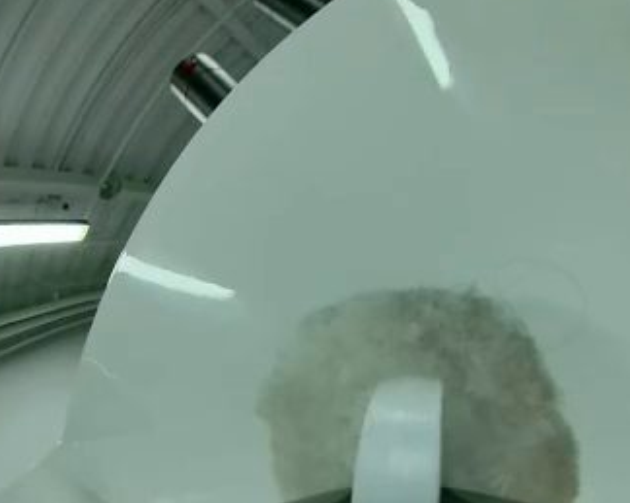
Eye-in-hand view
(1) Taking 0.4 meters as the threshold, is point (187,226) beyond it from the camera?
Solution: no
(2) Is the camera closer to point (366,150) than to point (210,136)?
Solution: yes
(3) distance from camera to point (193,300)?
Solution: Looks like 0.207 meters.
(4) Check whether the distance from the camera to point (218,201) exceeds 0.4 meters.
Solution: no
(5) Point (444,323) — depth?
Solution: I'd estimate 0.113 meters.
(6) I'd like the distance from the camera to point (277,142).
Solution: It's about 0.188 meters away.
